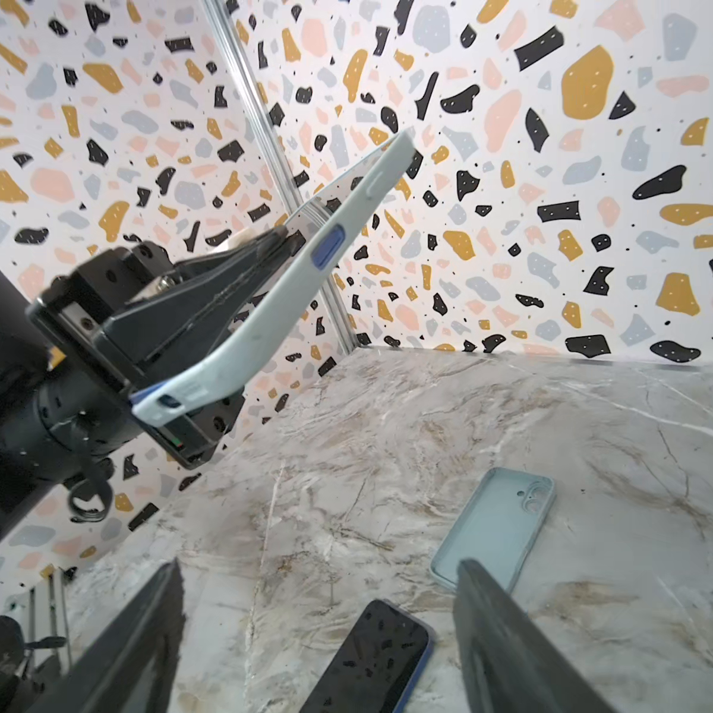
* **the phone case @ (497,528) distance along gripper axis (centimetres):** 23
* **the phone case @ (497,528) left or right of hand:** right
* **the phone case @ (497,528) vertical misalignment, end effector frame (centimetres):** 24 down
